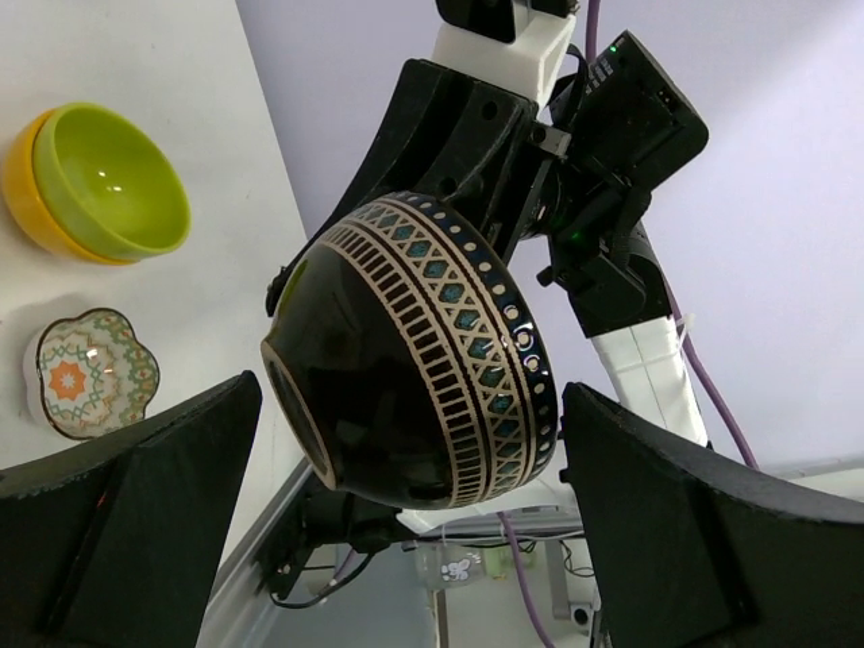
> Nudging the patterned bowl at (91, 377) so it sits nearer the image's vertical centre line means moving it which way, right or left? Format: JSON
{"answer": "right"}
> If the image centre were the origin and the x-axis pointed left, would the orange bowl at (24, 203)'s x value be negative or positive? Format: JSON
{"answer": "positive"}
